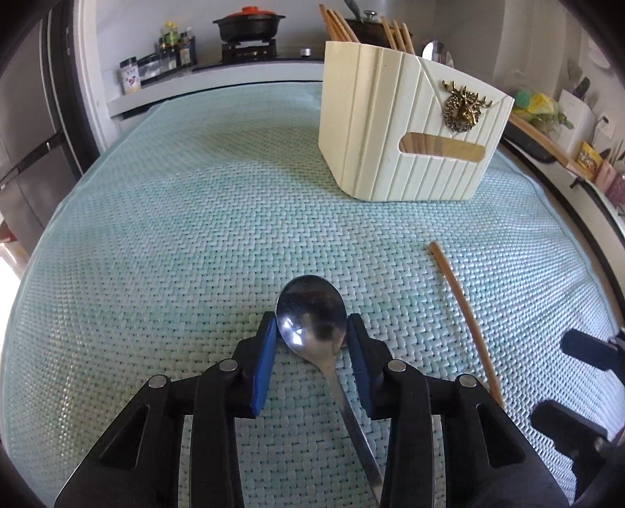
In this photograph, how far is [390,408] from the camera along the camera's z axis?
0.065 metres

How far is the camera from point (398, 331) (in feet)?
0.407

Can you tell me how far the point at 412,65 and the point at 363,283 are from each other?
141 millimetres

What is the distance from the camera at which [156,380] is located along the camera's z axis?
0.210ft

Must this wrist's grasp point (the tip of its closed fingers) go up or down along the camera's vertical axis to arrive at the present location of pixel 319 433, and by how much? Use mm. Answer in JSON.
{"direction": "down", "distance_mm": 46}

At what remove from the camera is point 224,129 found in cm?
28.5

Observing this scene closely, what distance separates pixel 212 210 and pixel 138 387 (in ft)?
0.464

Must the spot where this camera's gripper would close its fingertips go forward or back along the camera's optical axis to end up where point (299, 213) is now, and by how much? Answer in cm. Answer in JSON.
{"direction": "forward", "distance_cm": 4.9}

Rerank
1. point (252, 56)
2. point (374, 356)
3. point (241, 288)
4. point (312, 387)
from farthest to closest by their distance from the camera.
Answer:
point (252, 56), point (241, 288), point (312, 387), point (374, 356)

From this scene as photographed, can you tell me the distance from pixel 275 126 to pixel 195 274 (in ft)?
0.796

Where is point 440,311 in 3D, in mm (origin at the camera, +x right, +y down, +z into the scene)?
(80, 33, 132)

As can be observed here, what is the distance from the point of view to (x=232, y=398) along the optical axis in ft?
0.217

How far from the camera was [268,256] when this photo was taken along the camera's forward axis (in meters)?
0.153

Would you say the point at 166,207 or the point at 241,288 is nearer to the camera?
the point at 241,288

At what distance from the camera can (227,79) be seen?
0.442m

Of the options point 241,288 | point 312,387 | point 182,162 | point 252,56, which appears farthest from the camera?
point 252,56

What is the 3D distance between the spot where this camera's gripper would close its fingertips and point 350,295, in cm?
2.8

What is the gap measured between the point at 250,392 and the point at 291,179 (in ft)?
0.594

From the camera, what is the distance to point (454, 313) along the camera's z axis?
131 millimetres

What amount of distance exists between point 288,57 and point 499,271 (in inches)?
29.00

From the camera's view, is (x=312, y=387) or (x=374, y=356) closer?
(x=374, y=356)

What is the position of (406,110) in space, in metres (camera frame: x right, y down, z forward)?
(0.063, -0.097, 0.128)

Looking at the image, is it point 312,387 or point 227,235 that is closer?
point 312,387

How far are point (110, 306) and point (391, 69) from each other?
9.33 inches

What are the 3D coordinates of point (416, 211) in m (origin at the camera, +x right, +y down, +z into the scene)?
(0.093, -0.041, 0.193)

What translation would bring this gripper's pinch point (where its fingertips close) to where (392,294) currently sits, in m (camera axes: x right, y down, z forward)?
(0.050, -0.013, 0.009)

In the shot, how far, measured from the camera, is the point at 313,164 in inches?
8.92
